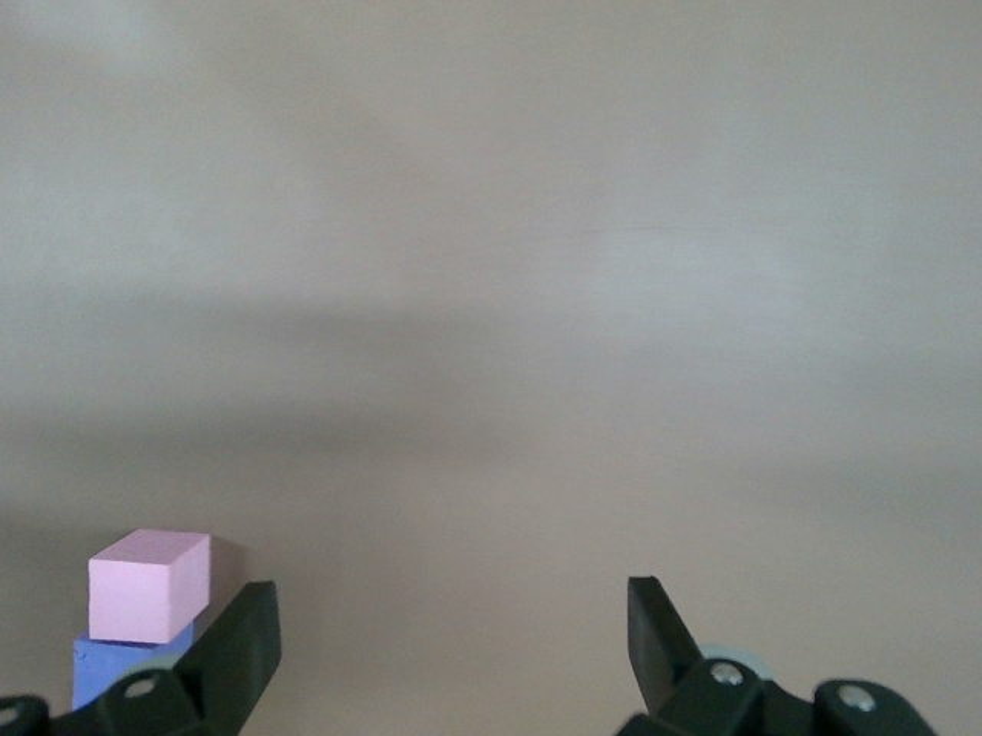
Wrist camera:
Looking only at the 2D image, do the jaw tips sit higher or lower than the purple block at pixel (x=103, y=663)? Higher.
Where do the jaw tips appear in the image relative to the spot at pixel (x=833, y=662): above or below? Above.
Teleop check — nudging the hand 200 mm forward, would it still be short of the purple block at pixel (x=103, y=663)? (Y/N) Y.
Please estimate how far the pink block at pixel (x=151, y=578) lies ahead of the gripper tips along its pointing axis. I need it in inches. 10.1 in.
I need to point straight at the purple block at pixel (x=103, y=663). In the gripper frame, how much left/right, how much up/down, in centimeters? Left by 26.9 cm; down by 18.1 cm.
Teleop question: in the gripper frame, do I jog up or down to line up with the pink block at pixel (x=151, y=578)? Down.
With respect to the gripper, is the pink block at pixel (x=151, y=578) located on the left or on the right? Left.
